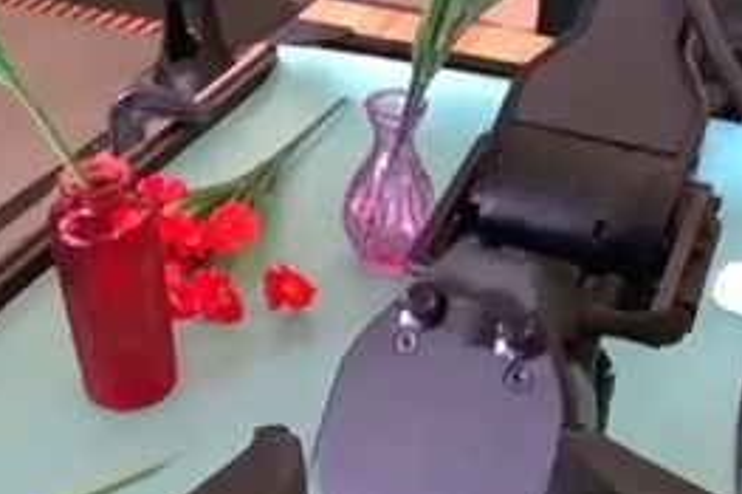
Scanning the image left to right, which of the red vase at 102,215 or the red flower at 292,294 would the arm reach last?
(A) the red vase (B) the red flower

B

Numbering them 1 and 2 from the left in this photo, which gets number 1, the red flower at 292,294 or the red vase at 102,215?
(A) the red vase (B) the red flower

A

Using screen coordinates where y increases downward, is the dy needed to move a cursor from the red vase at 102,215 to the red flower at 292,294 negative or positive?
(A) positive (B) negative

A

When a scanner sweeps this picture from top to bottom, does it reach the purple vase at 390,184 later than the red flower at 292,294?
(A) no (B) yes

A

